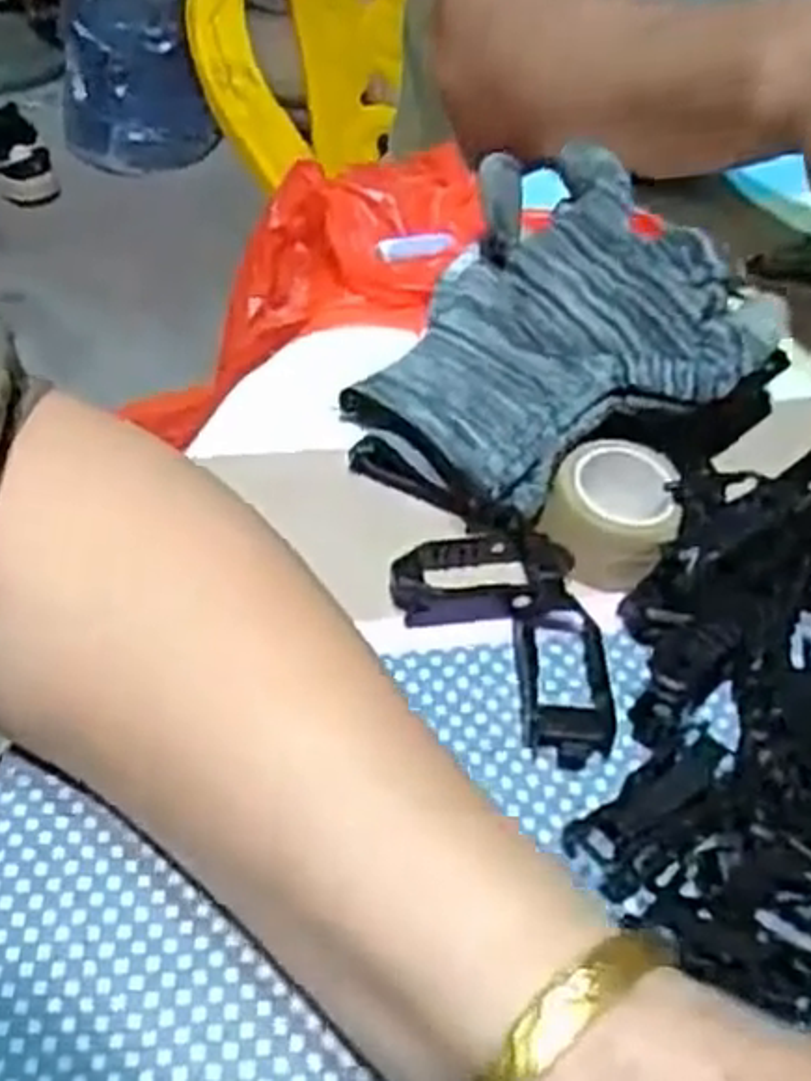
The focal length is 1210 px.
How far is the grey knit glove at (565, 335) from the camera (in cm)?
39.1
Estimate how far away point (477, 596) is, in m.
0.334
